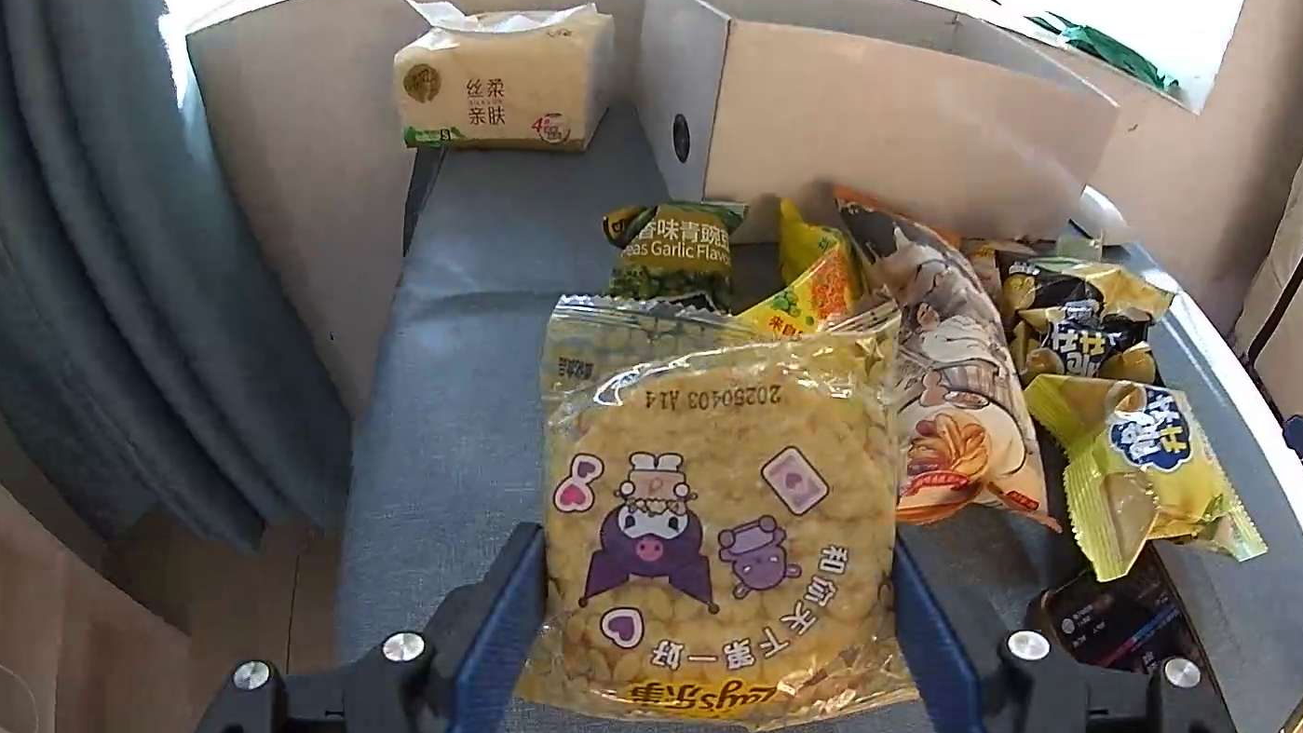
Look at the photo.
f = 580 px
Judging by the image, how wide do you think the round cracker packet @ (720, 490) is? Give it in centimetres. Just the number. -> 6.9
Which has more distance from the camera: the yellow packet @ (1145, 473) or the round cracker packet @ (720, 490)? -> yellow packet
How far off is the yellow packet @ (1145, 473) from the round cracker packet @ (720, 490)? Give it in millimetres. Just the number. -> 166
